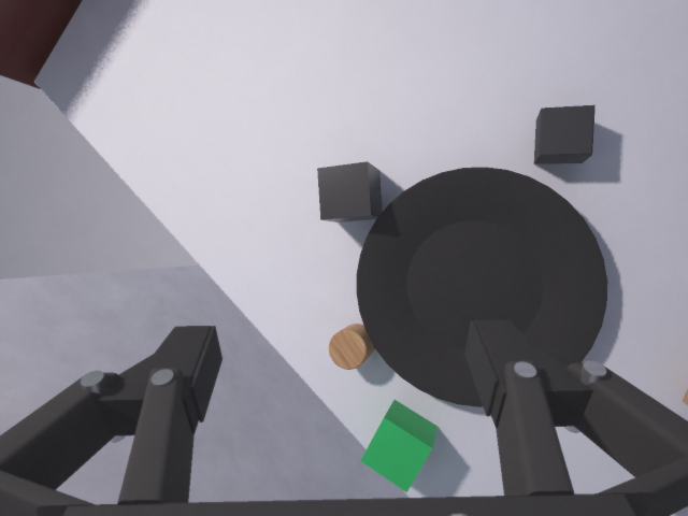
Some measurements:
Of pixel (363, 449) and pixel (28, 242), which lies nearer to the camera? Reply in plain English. That would be pixel (363, 449).
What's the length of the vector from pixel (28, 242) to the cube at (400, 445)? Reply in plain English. That's roughly 183.5 centimeters.
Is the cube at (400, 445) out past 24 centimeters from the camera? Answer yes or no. yes
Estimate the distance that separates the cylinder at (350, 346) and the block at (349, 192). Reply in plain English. It's about 12.4 centimeters.
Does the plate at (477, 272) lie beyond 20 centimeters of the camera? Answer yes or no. yes
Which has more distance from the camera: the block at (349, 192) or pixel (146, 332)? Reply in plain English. Farther: pixel (146, 332)
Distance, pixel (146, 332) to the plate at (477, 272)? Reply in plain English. I'd say 69.4 centimeters.
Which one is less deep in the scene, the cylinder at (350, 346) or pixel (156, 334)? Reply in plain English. The cylinder at (350, 346) is closer.
